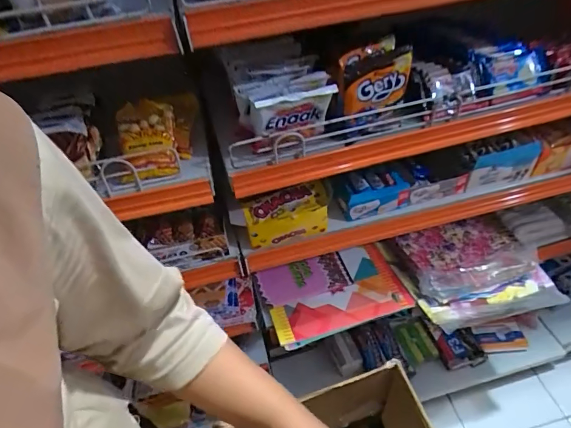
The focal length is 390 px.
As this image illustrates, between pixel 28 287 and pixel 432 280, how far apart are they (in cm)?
78.1

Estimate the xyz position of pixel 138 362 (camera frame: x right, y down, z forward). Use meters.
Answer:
(-0.145, 0.147, 0.381)

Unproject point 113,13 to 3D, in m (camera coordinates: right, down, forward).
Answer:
(-0.175, -0.204, 0.393)

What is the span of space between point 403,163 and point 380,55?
0.283m

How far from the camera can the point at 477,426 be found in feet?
3.768

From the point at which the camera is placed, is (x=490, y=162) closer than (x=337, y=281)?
Yes

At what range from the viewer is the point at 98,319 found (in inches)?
11.93

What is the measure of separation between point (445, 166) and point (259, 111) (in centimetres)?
47.8

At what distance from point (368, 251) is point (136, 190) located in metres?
0.605

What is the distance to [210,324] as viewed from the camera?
16.53 inches

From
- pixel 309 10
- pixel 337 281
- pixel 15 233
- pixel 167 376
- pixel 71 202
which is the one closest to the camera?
pixel 15 233

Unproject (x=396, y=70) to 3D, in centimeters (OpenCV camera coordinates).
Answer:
(14.4, -18.6, 50.2)

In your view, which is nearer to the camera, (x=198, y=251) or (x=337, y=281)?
(x=198, y=251)

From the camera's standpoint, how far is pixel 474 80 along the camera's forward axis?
61.9 centimetres

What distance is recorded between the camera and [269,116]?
1.603 feet

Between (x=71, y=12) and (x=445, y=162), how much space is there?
678mm

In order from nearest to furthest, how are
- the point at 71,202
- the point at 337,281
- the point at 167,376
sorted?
the point at 71,202 → the point at 167,376 → the point at 337,281

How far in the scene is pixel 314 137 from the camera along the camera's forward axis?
0.545 m

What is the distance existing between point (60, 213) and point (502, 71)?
61.6cm

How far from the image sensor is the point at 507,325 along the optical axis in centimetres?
121.5

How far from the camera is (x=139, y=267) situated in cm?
33.0

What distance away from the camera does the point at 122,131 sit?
0.536m

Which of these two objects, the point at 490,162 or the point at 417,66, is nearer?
the point at 417,66
